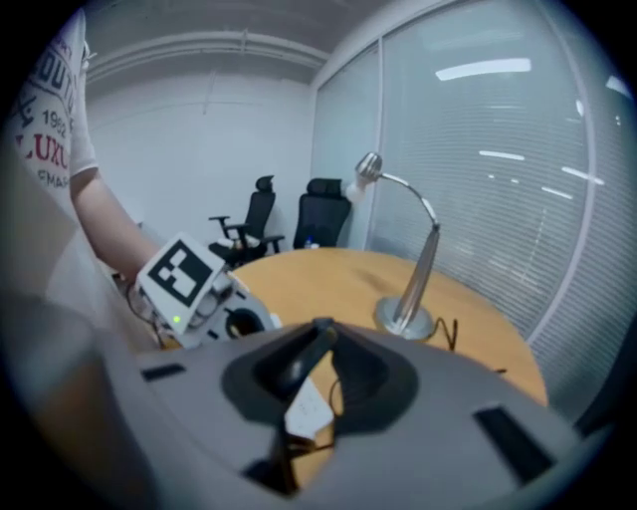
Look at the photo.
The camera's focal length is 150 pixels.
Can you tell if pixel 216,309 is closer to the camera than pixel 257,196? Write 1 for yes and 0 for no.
1
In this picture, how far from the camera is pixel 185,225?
Around 148.9 cm.
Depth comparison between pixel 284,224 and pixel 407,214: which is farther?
Pixel 284,224 is the farther one.
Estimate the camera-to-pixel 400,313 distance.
Depth: 30.4 cm.
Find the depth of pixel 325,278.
Looks like 51.5 cm.
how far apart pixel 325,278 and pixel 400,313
27.2 cm or so.
